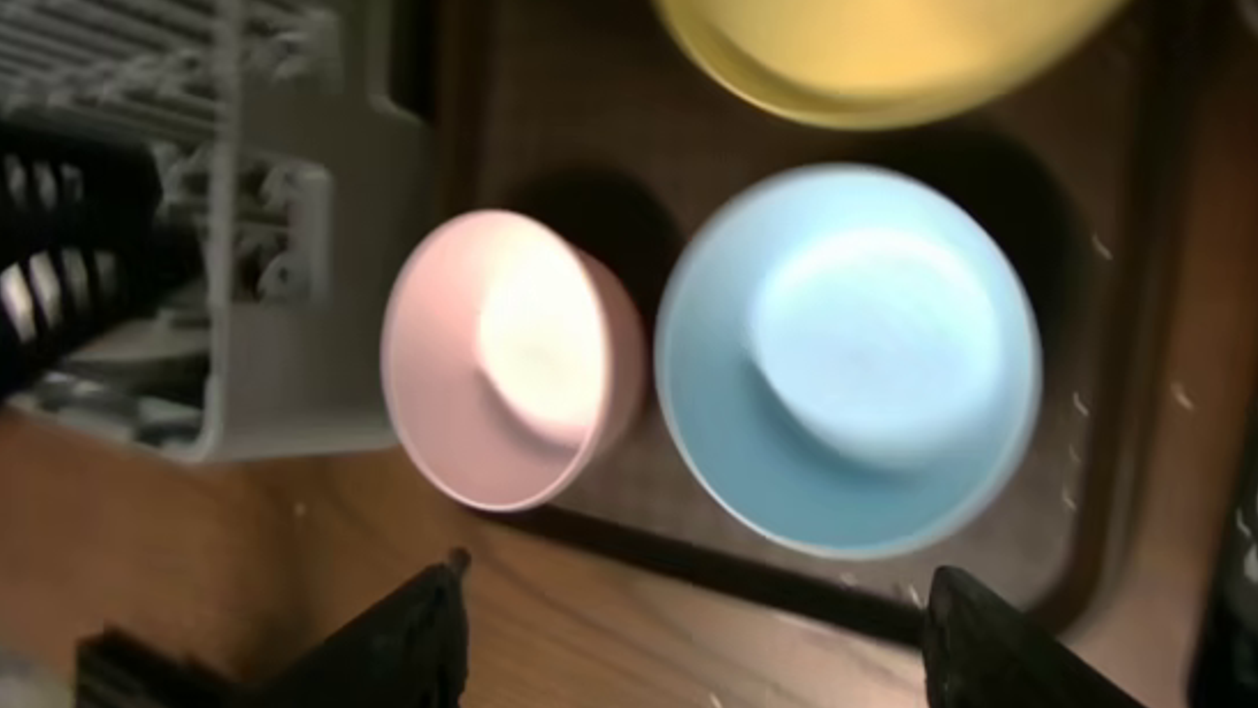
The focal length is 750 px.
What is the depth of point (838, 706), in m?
0.283
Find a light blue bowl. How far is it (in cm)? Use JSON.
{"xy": [847, 339], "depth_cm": 27.2}
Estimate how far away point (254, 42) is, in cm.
30.3
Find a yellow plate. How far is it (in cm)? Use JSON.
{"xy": [863, 37], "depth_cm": 26.8}
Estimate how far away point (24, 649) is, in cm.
61.6
